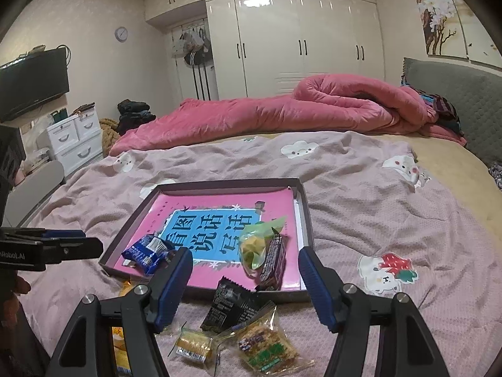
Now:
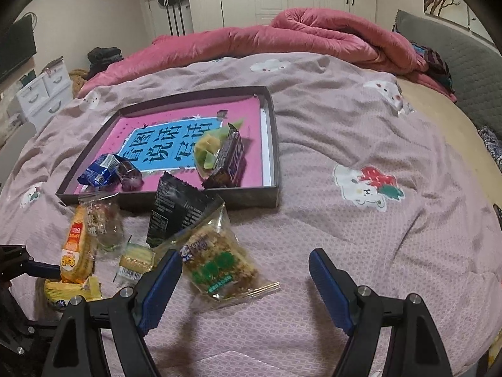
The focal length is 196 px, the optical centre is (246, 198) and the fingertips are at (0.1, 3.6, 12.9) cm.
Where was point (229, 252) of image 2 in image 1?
[279, 343]
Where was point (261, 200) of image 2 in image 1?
[300, 298]
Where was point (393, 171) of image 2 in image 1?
[409, 253]
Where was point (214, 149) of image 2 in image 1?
[259, 250]
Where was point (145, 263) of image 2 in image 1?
[203, 346]
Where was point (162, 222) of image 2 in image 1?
[221, 316]
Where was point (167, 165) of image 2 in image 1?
[213, 257]
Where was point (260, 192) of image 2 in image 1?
[300, 294]
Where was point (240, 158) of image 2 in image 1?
[283, 259]
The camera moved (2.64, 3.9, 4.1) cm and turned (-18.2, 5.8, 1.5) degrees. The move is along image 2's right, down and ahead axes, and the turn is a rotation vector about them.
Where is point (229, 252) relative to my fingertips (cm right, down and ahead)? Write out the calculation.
Same point in image 1: (279, 343)
Lens distortion: too large to triangulate
Depth ~ 12.2 cm
Right of the camera = (x - centre x) * depth / focal length = (229 - 246) * 12.2 / 196 = -1.1 cm
Down from the camera = (y - centre y) * depth / focal length = (252 - 198) * 12.2 / 196 = 3.4 cm
Offset = (right, down, depth) - fingertips = (-1.1, 3.4, 12.2) - (0.1, 3.6, 12.9) = (-1.2, -0.2, -0.7) cm
Is that point where the fingertips would close? yes
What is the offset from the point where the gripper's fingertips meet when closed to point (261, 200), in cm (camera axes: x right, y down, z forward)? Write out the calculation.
Same point in image 1: (300, 298)
Lens distortion: too large to triangulate
Depth ~ 16.9 cm
Right of the camera = (x - centre x) * depth / focal length = (261 - 246) * 16.9 / 196 = 1.3 cm
Down from the camera = (y - centre y) * depth / focal length = (200 - 198) * 16.9 / 196 = 0.2 cm
Offset = (right, down, depth) - fingertips = (1.3, 0.2, 16.9) - (0.1, 3.6, 12.9) = (1.2, -3.4, 4.0) cm
Is that point where the fingertips would close? no
